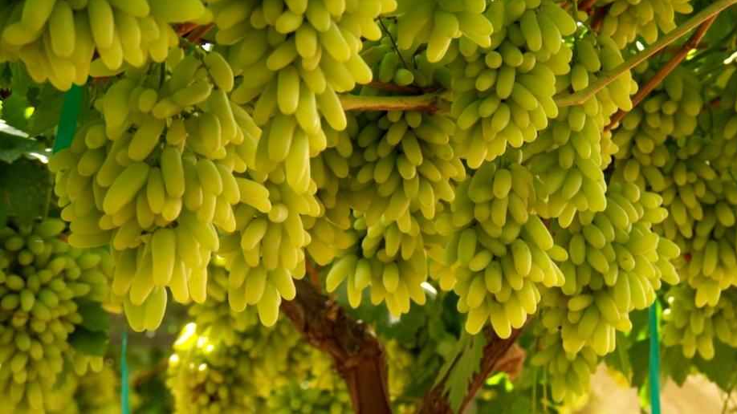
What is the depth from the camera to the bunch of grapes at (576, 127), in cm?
192.2
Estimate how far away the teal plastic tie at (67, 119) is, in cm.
181.2
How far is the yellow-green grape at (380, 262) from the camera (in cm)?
193.2
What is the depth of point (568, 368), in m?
2.277
